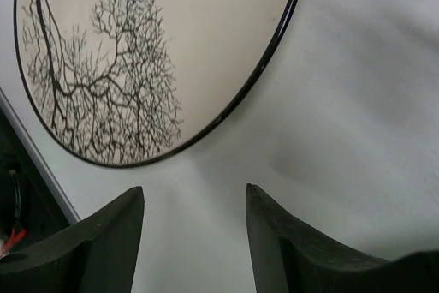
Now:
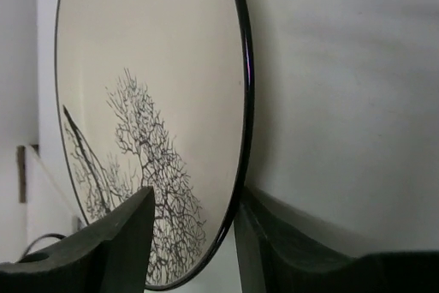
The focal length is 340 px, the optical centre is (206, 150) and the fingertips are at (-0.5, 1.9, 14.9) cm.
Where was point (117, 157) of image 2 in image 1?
[86, 33]
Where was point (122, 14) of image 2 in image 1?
out of view
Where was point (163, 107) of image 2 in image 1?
[166, 6]
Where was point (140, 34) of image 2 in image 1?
out of view
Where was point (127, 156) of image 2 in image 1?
[100, 36]
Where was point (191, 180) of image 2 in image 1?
[175, 83]
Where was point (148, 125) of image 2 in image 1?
[141, 16]
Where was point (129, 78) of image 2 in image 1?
out of view
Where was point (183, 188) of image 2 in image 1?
[163, 86]
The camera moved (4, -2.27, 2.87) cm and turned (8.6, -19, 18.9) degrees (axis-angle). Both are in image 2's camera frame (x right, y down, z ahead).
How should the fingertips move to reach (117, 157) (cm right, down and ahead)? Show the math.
In image 1: (86, 33)
Lens distortion: small
Without the rotation = (86, 33) rotated by (-8.6, 19, -18.9) degrees = (184, 116)
Parallax in x = 184 - 117 = 67 px
Pixels from centre = 184 - 206 = -22 px
Depth = (focal length * move right - pixels from centre * move ahead) / parallax = (340 * 4 - (-22) * 2.87) / 67 = (1360 - (-63.14)) / 67 = 1423.14 / 67 = 21.2 cm
Right of the camera = (x - centre x) * depth / focal length = (117 - 206) * 21.2 / 340 = -5.5 cm
Down from the camera = (y - centre y) * depth / focal length = (157 - 150) * 21.2 / 340 = 0.4 cm
Offset = (right, down, depth) - fingertips = (-5.5, 0.4, 21.2) - (-0.5, 1.9, 14.9) = (-5.0, -1.5, 6.3) cm
Between the fingers? no
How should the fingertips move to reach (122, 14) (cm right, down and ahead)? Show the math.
In image 1: out of view, so can't triangulate
Depth by eye ~ 18.6 cm
Right of the camera = (x - centre x) * depth / focal length = (122 - 206) * 18.6 / 340 = -4.6 cm
Down from the camera = (y - centre y) * depth / focal length = (14 - 150) * 18.6 / 340 = -7.4 cm
Offset = (right, down, depth) - fingertips = (-4.6, -7.4, 18.6) - (-0.5, 1.9, 14.9) = (-4.1, -9.3, 3.7) cm
Between the fingers? no
